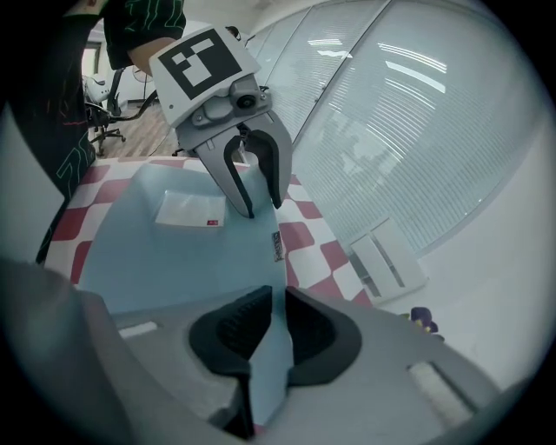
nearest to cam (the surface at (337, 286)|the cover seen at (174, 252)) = cover seen at (174, 252)
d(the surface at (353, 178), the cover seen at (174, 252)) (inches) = 31.6
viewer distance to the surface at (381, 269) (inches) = 20.0
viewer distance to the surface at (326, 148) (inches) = 30.2
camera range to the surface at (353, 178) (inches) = 25.7
